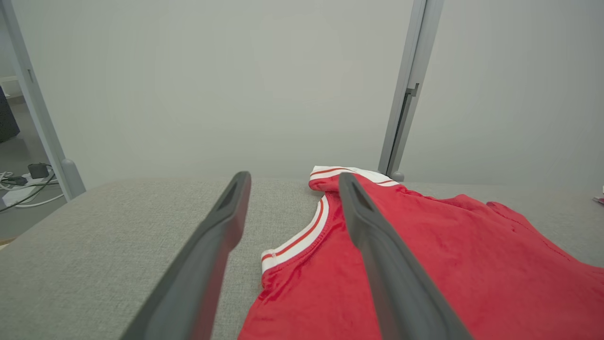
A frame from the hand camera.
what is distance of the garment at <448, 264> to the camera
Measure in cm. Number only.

23.9

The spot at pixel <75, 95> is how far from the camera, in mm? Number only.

633

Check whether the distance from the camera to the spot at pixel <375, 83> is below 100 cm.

Yes.

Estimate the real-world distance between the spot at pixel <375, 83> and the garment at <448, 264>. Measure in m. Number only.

0.492

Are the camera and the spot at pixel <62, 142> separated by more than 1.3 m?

No.

